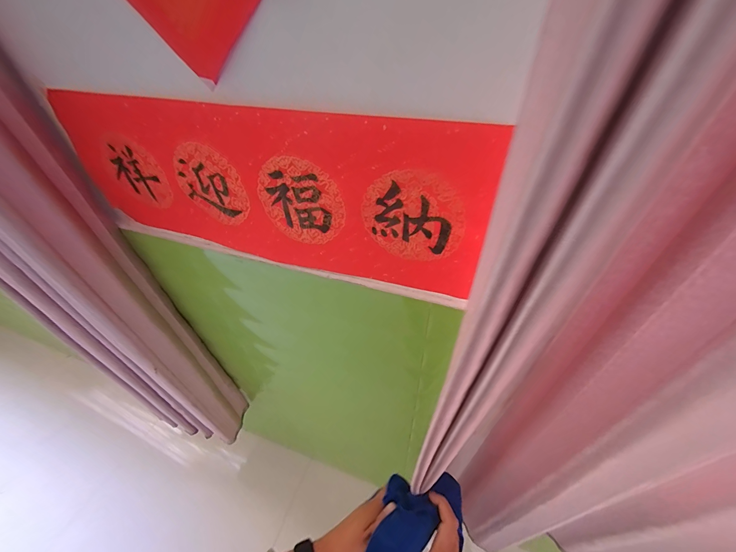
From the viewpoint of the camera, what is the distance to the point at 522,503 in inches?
20.75

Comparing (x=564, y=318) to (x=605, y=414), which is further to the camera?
(x=564, y=318)

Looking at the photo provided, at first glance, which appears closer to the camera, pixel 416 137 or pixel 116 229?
pixel 416 137

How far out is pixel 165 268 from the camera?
0.650 meters

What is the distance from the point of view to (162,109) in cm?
36.9

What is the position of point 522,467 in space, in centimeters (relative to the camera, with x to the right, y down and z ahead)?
(24.5, 30.5, 49.9)

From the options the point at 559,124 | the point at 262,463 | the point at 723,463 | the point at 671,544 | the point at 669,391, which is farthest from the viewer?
the point at 262,463

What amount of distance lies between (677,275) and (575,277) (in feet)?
0.336

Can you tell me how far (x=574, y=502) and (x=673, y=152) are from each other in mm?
449

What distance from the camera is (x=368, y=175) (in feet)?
1.150

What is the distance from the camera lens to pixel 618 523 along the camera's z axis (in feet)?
1.971

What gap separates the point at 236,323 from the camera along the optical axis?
789 mm

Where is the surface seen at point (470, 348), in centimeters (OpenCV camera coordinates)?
(6.5, 4.6, 19.7)

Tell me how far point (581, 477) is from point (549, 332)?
18.0 centimetres

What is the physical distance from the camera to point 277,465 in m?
1.570

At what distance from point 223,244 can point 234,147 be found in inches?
7.68

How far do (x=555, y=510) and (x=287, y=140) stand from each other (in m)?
0.631

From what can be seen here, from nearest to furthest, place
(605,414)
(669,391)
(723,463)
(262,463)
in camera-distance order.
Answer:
(669,391)
(605,414)
(723,463)
(262,463)

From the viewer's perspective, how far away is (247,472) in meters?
1.600

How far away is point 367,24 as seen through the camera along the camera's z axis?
33.6 centimetres

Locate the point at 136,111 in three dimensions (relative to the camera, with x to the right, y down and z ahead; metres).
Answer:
(-0.279, -0.199, 0.379)

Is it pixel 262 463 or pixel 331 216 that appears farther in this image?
pixel 262 463

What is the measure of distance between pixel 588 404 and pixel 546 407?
0.082 meters
